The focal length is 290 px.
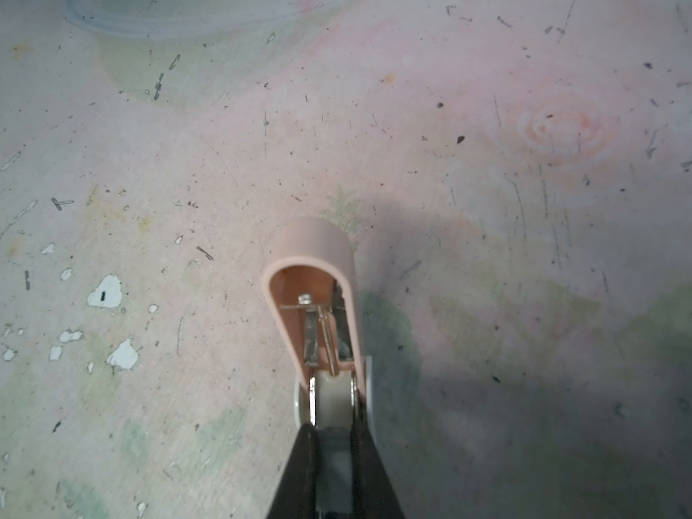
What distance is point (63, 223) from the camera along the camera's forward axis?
167 mm

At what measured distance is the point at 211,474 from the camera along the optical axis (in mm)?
117

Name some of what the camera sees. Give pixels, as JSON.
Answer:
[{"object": "stapler", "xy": [315, 269]}]

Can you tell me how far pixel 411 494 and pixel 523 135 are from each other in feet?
0.509

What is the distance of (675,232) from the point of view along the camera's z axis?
4.97 inches

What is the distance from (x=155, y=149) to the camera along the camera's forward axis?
174 millimetres

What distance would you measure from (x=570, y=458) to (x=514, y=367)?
3.2cm

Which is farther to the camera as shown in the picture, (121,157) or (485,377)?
(121,157)

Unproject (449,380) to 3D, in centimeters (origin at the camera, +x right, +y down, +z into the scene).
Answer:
(4.1, 4.6, 11.9)

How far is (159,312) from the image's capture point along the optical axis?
0.466ft

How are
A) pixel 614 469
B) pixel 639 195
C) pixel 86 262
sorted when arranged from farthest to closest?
pixel 86 262, pixel 639 195, pixel 614 469

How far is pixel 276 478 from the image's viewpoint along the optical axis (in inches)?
4.50

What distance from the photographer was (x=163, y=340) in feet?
0.451

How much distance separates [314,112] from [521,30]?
11.7 cm

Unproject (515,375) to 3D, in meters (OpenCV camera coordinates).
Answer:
(0.066, 0.042, 0.117)

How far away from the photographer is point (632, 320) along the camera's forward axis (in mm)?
118

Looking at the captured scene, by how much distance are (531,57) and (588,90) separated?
0.103ft

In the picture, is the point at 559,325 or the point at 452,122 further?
the point at 452,122
